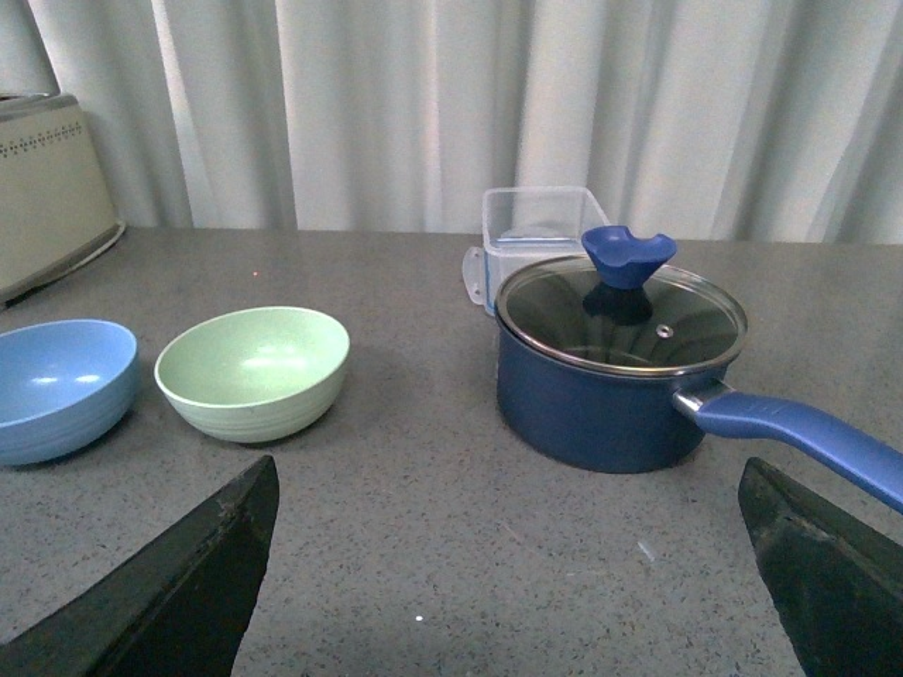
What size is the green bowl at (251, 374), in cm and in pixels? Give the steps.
Physical span ≈ 12.5 cm
Edges: (155, 375), (343, 375)
Span in the image = 343 - 155 = 188 px
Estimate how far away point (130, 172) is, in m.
0.74
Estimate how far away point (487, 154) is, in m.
0.71
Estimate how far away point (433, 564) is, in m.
0.31
